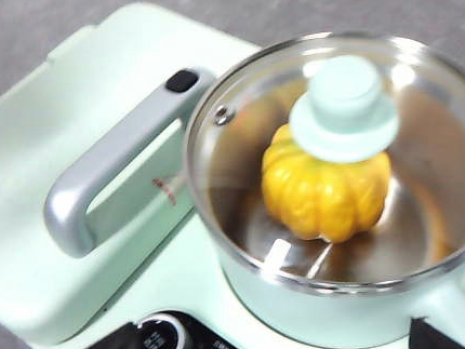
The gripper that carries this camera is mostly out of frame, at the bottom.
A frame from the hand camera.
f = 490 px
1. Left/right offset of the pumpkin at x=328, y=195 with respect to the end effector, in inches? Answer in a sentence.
For the fingers to line up with the pumpkin at x=328, y=195, the hand should shift 1.2 in right.
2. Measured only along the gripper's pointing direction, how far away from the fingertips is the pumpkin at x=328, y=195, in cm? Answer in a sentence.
The pumpkin at x=328, y=195 lies ahead of the gripper tips, along the gripper axis, by 15.6 cm.
